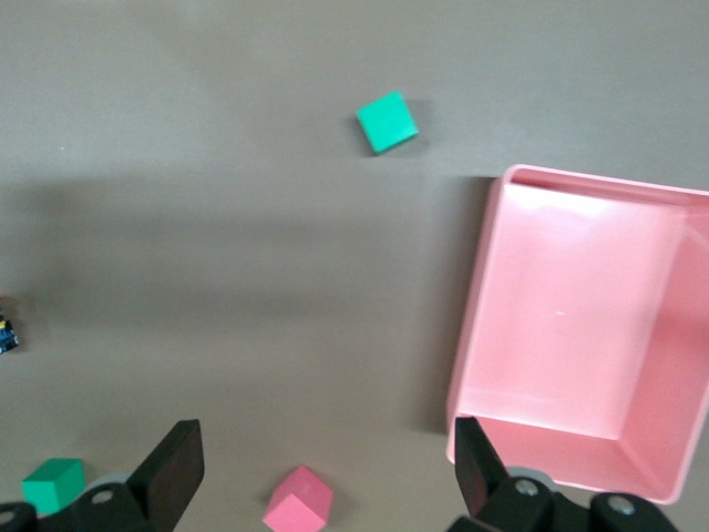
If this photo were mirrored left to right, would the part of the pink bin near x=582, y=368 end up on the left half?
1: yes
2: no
1: yes
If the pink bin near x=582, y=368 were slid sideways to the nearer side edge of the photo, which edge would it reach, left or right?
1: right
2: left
1: right
